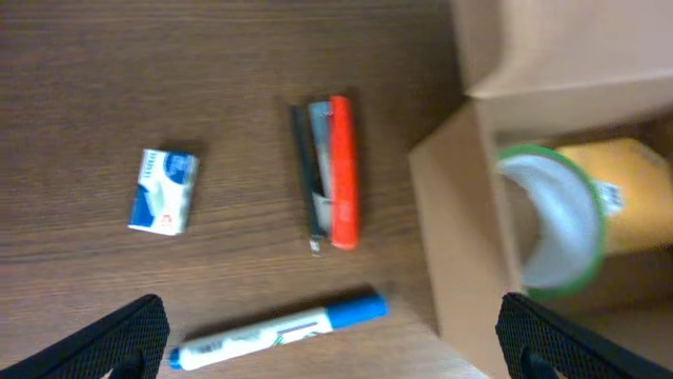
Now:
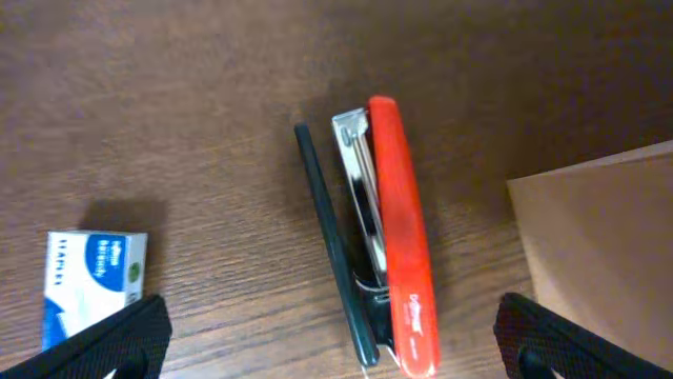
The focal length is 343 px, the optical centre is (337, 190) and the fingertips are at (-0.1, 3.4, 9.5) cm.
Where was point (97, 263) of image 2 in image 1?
[170, 168]
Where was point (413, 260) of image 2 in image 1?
[346, 186]
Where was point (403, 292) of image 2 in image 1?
[339, 201]
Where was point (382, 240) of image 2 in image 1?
[330, 173]
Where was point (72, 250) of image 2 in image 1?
[157, 159]
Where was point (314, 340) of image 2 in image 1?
[287, 233]
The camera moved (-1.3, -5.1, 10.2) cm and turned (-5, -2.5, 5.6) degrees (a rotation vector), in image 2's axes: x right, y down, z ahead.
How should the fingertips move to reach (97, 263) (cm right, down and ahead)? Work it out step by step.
Match in image 1: (170, 168)
Lens distortion: small
Without the rotation = (170, 168) rotated by (5, 2.5, -5.6) degrees = (184, 154)
Shift in y = 154 − 263 = -109 px
Pixels from centre = 154 − 190 = -36 px
Depth = (focal length × move down − pixels from centre × move ahead) ÷ shift = (343 × (-5.1) − (-36) × 10.2) ÷ (-109) = (-1749.3 − (-367.2)) ÷ (-109) = -1382.1 ÷ (-109) = 12.7 cm
Right of the camera = (x − centre x) × depth ÷ focal length = (97 − 337) × 12.7 ÷ 343 = -8.9 cm
Down from the camera = (y − centre y) × depth ÷ focal length = (263 − 190) × 12.7 ÷ 343 = 2.7 cm
From the fingertips = (right, down, depth) − fingertips = (-8.9, 2.7, 12.7) − (-0.1, 3.4, 9.5) = (-8.8, -0.7, 3.2) cm
Between the fingers? no
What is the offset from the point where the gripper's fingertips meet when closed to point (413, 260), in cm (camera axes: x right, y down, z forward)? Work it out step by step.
Match in image 1: (346, 186)
Lens distortion: small
Without the rotation = (346, 186) rotated by (5, 2.5, -5.6) degrees = (359, 154)
Shift in y = 154 − 260 = -106 px
Pixels from centre = 154 − 190 = -36 px
Depth = (focal length × move down − pixels from centre × move ahead) ÷ shift = (343 × (-5.1) − (-36) × 10.2) ÷ (-106) = (-1749.3 − (-367.2)) ÷ (-106) = -1382.1 ÷ (-106) = 13.0 cm
Right of the camera = (x − centre x) × depth ÷ focal length = (413 − 337) × 13.0 ÷ 343 = 2.9 cm
Down from the camera = (y − centre y) × depth ÷ focal length = (260 − 190) × 13.0 ÷ 343 = 2.7 cm
From the fingertips = (right, down, depth) − fingertips = (2.9, 2.7, 13.0) − (-0.1, 3.4, 9.5) = (3.0, -0.7, 3.5) cm
Between the fingers? no
